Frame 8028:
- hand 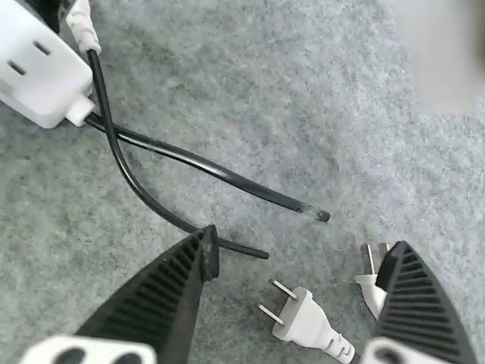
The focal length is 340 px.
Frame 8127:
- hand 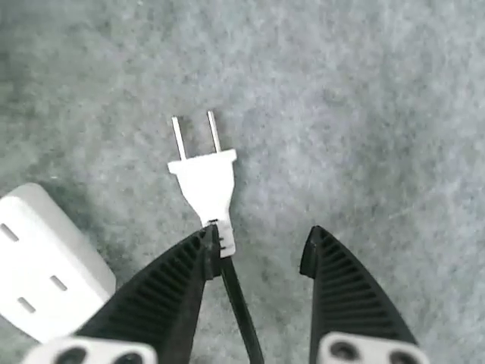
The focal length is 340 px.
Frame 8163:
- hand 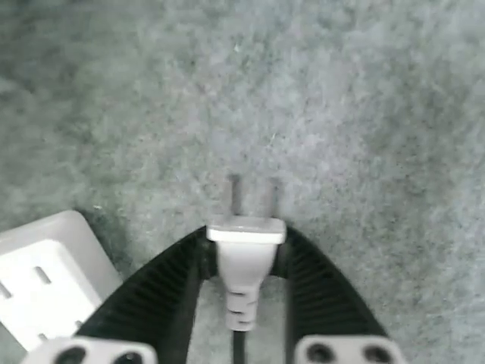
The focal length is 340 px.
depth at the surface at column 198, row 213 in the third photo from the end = 156 mm
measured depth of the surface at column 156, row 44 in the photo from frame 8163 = 105 mm
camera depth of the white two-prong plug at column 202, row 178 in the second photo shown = 135 mm
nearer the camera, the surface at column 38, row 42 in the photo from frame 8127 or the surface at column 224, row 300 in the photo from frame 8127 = the surface at column 38, row 42 in the photo from frame 8127
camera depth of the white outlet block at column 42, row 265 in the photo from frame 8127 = 117 mm
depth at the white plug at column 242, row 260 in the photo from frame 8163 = 118 mm
